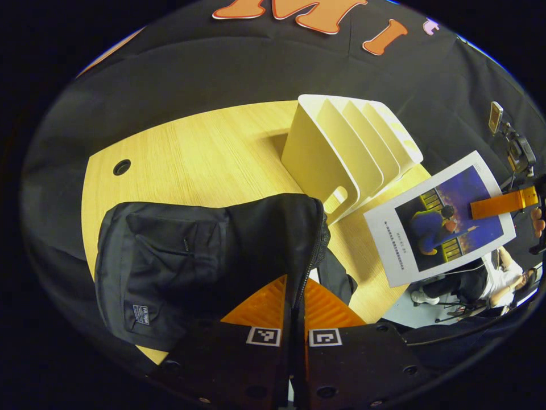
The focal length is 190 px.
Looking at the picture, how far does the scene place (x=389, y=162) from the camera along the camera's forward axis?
0.337 meters

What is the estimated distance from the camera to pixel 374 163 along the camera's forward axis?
29.1cm

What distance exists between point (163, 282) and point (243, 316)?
0.767ft

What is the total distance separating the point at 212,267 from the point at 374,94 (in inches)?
41.24

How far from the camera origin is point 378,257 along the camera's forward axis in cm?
34.8

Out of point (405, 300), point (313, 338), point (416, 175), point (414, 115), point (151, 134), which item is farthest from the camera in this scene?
point (405, 300)

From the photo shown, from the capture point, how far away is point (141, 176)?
0.349m

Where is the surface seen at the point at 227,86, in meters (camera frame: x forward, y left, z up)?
(0.421, 0.145, 0.398)

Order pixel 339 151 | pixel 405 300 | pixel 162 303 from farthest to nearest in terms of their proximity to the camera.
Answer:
1. pixel 405 300
2. pixel 339 151
3. pixel 162 303

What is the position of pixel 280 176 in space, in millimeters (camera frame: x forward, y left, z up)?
(410, -17, 74)

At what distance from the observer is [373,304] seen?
0.940 feet

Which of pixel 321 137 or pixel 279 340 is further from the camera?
pixel 321 137

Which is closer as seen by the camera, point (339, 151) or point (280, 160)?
point (339, 151)

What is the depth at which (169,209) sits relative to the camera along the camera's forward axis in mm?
266

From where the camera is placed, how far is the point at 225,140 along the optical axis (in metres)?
0.440

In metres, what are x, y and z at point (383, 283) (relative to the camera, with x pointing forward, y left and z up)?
(0.315, -0.240, -0.200)

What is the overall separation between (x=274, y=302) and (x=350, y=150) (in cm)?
34.0

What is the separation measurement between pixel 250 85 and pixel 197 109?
18.5cm

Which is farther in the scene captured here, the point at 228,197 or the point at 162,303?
the point at 228,197

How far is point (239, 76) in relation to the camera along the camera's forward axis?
39.9 centimetres

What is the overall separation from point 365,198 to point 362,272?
0.589 feet

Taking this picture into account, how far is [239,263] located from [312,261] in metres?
0.156

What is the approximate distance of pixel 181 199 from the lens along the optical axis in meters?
0.340
